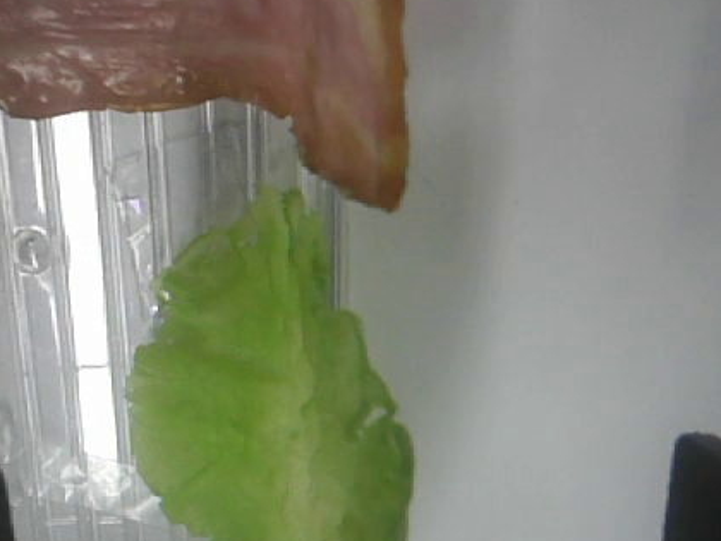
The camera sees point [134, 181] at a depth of 18.7 centimeters.
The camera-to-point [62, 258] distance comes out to 19.2 centimeters.
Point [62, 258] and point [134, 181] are 2.5 centimeters apart.
